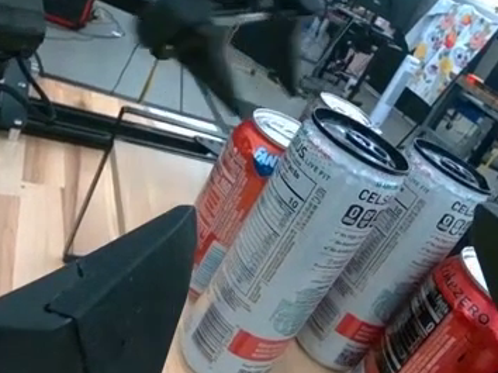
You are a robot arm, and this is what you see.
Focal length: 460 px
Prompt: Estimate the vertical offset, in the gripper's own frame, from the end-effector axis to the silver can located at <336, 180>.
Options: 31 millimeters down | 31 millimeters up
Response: 31 millimeters down

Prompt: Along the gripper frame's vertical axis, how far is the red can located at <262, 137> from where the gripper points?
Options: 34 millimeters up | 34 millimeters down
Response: 34 millimeters down

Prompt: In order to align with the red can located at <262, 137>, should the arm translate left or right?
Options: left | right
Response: left

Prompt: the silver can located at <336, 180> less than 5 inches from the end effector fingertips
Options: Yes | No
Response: Yes

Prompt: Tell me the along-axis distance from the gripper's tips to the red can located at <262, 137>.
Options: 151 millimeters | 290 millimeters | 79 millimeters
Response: 151 millimeters

